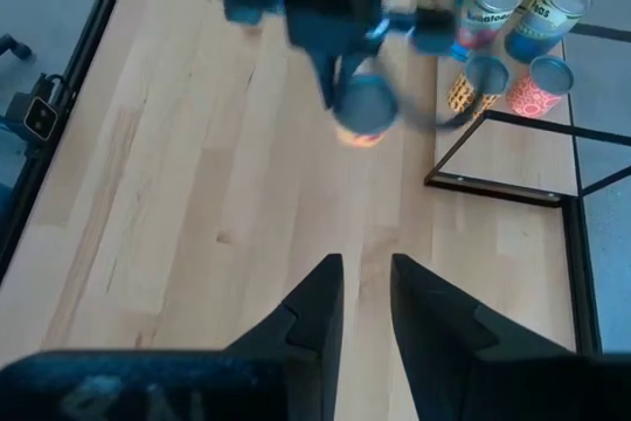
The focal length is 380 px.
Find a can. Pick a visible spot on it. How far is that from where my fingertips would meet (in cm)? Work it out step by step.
Where the fingertips would meet: at (358, 272), depth ≈ 10.9 cm
Can: at (538, 91), depth ≈ 49.4 cm
Forward = object depth − fingertip depth = 49.4 − 10.9 = 38.5 cm
Right of the fingertips ≈ 27.5 cm
Down from the fingertips ≈ -17.2 cm
Straight-line distance = √(forward² + right² + down²) = √(38.5² + 27.5² + (-17.2)²) = 50.3 cm
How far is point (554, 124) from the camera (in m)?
0.379
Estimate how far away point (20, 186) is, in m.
0.479
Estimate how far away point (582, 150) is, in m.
0.568
